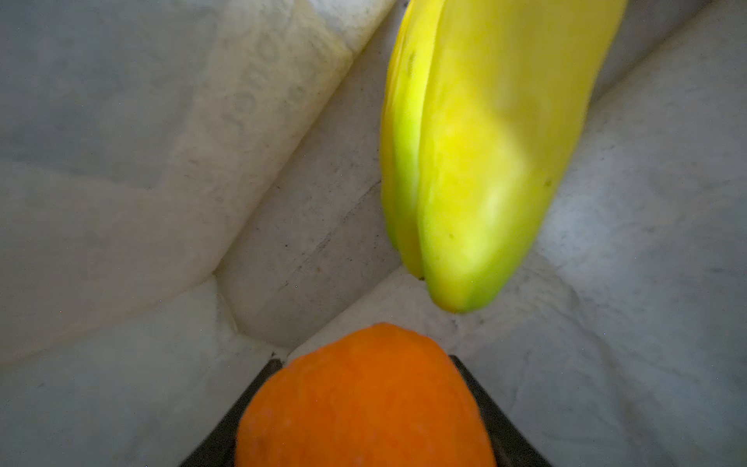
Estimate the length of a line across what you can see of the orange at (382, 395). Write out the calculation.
Actual span ≈ 5.3 cm
Edges: (255, 395), (471, 395)
Apparent span = 471 - 255 = 216 px
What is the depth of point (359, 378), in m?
0.06
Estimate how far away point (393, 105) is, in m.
0.09
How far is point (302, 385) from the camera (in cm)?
6.2
